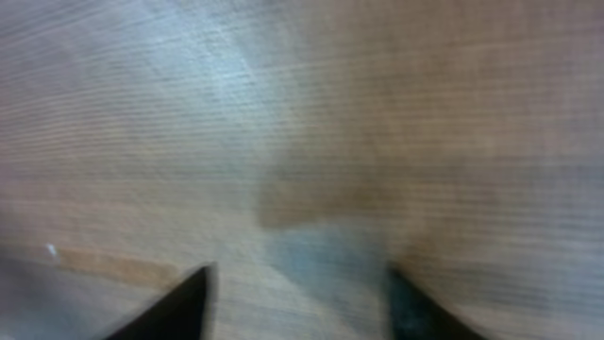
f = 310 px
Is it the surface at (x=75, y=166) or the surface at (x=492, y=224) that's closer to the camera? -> The surface at (x=492, y=224)
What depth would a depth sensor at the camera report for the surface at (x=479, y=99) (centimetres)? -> 7.3 centimeters
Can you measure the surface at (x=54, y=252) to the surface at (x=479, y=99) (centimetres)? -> 21.2 centimeters
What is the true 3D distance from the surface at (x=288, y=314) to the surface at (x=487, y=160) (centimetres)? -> 9.0 centimeters
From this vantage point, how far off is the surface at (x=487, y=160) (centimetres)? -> 7.6 centimeters
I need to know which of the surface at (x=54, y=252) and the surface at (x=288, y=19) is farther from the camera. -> The surface at (x=54, y=252)
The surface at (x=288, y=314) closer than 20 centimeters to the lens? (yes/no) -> Yes
